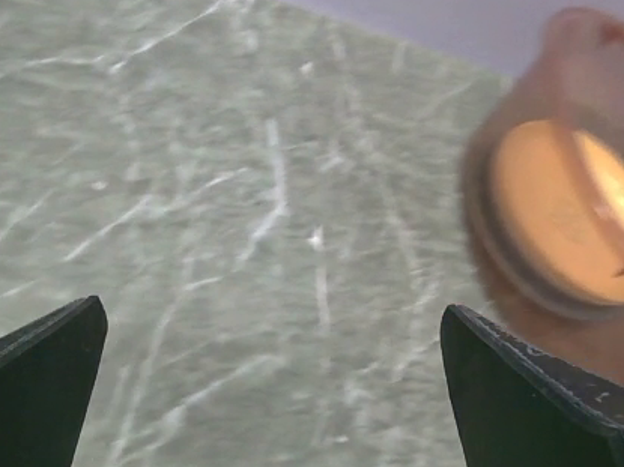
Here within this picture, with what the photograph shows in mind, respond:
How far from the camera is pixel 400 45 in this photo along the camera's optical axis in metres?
0.68

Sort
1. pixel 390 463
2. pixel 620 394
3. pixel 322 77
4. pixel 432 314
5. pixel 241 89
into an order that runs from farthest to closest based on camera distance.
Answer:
1. pixel 322 77
2. pixel 241 89
3. pixel 432 314
4. pixel 390 463
5. pixel 620 394

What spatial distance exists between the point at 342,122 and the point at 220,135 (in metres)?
0.13

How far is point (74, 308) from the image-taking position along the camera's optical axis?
13.3 centimetres

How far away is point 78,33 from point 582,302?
0.50 m

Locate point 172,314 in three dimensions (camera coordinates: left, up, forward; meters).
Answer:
(0.098, -0.057, 0.410)

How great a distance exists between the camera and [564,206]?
1.927 ft

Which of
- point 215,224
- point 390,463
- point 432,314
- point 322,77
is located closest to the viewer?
point 390,463

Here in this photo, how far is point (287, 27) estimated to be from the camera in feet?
2.00

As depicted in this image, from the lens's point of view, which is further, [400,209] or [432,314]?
[400,209]

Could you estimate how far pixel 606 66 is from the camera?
589mm

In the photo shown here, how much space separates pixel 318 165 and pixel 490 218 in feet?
0.55

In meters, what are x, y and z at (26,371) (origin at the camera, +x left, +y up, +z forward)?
(0.052, -0.025, 0.106)

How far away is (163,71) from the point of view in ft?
1.68

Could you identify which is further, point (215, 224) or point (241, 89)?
point (241, 89)

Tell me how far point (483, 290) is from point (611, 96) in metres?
0.26

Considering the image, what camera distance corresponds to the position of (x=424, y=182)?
583 mm

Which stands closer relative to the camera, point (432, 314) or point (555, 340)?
point (432, 314)

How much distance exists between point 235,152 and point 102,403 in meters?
0.23

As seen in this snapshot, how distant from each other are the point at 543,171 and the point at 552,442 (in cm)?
55.7

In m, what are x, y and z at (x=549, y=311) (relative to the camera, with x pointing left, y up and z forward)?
(-0.221, -0.073, 0.552)

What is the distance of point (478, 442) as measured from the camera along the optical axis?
120 millimetres

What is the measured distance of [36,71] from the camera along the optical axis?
0.46m
